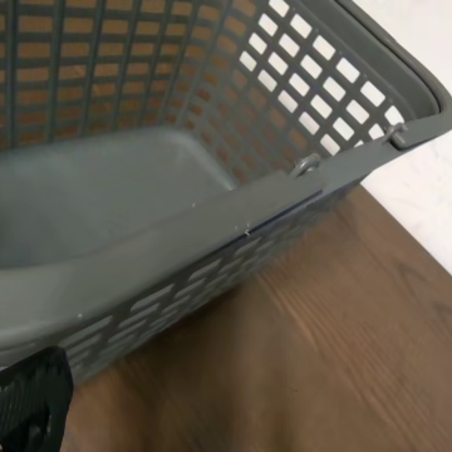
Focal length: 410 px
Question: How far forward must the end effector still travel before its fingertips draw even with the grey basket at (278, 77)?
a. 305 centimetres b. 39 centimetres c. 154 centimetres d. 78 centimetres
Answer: b

